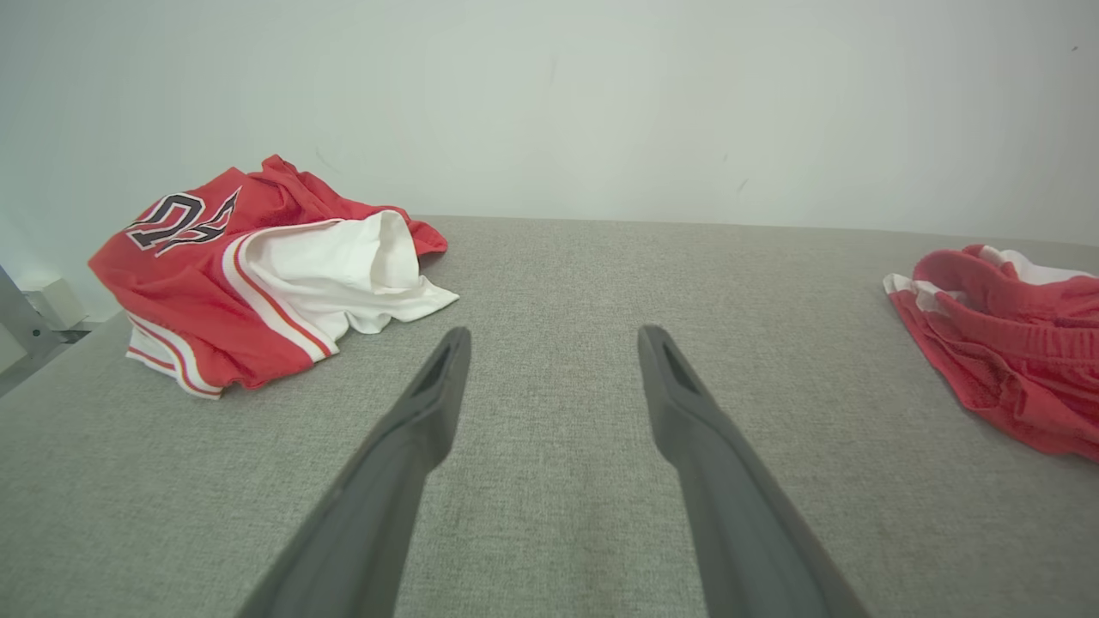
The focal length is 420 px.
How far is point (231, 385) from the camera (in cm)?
22.8
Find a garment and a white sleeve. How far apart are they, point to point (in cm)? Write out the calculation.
Garment: pixel (258, 263), depth: about 23.6 cm
White sleeve: pixel (337, 267), depth: about 23.5 cm
Gap in the image plane: about 4.8 cm
Depth gap = 23.6 - 23.5 = 0.1 cm
Total distance = sqrt(gap in the image plane^2 + depth gap^2) = sqrt(4.8^2 + 0.1^2) = 4.8 cm
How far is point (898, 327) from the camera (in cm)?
26.8
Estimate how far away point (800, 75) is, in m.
0.495
